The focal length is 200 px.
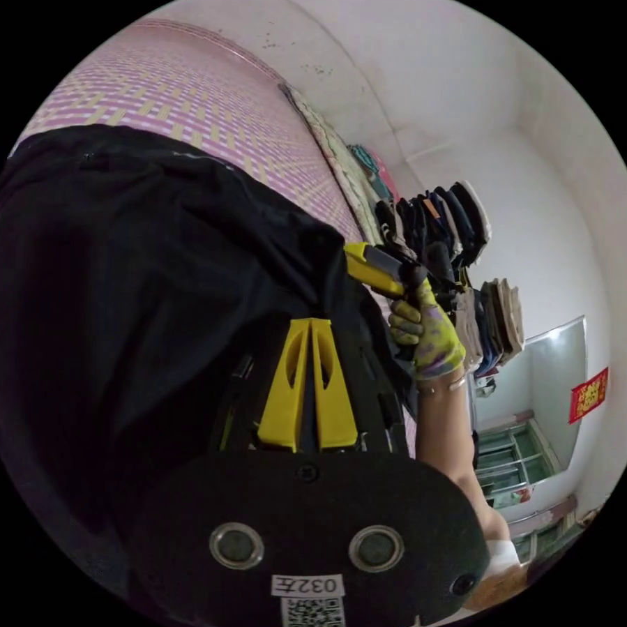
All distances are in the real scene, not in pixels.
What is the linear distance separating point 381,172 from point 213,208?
183.7 cm

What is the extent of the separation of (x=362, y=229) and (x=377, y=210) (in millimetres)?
167

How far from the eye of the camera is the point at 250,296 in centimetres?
15.1

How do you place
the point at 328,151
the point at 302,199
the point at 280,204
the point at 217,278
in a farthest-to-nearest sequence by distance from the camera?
the point at 328,151 > the point at 302,199 > the point at 280,204 > the point at 217,278

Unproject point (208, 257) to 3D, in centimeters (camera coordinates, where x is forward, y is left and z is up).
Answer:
(12.7, 7.5, 4.1)

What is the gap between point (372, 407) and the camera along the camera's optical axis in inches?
2.72

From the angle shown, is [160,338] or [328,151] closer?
[160,338]

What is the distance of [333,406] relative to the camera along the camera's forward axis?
0.230 feet

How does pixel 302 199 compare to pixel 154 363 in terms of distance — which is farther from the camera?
pixel 302 199

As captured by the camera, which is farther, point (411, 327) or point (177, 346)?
point (411, 327)

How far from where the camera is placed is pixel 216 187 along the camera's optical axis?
137 mm

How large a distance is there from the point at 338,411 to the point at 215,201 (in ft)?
0.554

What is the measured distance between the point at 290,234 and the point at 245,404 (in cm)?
18.4

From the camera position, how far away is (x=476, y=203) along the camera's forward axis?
0.541m

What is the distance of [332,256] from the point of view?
222 mm

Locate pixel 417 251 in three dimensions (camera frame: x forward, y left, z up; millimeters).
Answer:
(645, -382, 231)

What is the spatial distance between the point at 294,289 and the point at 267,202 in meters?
0.106

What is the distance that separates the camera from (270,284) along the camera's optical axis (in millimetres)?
176

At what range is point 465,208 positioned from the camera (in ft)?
1.876

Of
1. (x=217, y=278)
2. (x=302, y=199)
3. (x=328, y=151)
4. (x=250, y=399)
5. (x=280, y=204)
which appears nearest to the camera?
(x=250, y=399)

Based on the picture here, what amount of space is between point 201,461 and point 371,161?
1913 millimetres

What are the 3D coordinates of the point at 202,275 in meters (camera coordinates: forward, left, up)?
(0.119, 0.075, 0.026)

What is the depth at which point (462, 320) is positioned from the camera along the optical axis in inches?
21.84
